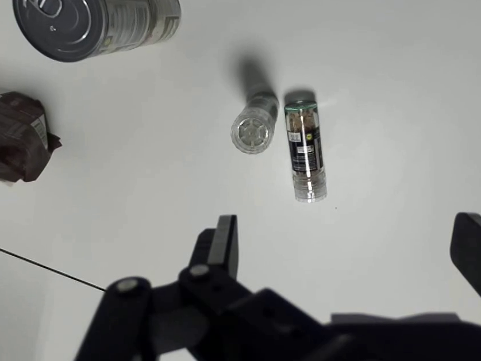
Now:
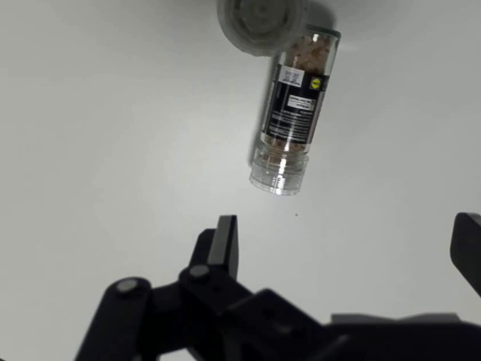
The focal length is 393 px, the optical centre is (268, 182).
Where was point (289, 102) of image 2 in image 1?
[298, 151]
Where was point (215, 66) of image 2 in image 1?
hidden
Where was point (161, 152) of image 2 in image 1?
[244, 193]
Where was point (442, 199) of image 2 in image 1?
[435, 170]
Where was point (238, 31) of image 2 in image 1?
[246, 147]
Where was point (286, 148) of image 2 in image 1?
[308, 175]
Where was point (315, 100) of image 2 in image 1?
[313, 145]
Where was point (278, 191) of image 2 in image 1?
[310, 200]
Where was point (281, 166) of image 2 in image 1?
[309, 186]
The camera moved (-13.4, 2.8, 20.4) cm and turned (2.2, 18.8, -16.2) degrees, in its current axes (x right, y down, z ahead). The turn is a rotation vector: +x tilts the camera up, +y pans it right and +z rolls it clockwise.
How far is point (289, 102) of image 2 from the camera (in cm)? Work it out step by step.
Match in image 1: (298, 151)
Lens distortion: small
Corrected for the turn = (298, 151) rotated by (-2.2, -18.8, 16.2) degrees = (174, 157)
Disparity in x = 174 - 289 = -115 px
Pixels from centre = 174 - 268 = -94 px
Depth = (focal length * move right - pixels from centre * move ahead) / disparity = (393 * (-13.4) - (-94) * 20.4) / (-115) = (-5266.2 - (-1917.6)) / (-115) = -3348.6 / (-115) = 29.1 cm
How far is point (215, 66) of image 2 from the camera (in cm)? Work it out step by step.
Match in image 1: hidden, so can't triangulate
Depth ≈ 32.0 cm
